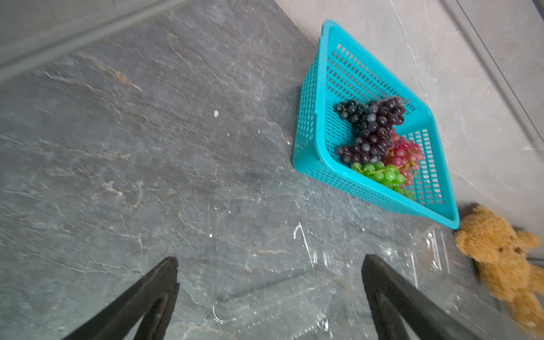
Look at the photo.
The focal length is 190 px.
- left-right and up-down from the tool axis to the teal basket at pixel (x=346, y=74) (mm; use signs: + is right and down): (153, -63)
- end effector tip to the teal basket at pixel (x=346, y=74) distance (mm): 394
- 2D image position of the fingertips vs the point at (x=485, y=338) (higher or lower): higher
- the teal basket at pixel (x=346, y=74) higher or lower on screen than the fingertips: higher
